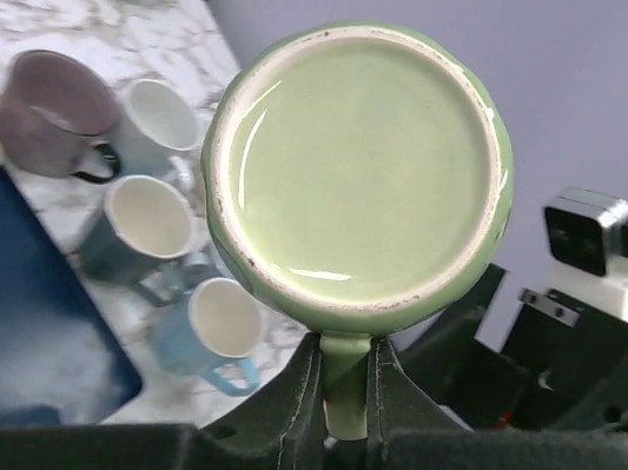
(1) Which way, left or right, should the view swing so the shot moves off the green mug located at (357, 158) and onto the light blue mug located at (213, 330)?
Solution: left
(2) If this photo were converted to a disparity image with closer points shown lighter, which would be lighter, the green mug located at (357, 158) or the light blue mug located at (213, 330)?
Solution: the green mug
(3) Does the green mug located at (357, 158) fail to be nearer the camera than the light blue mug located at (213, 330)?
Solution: no
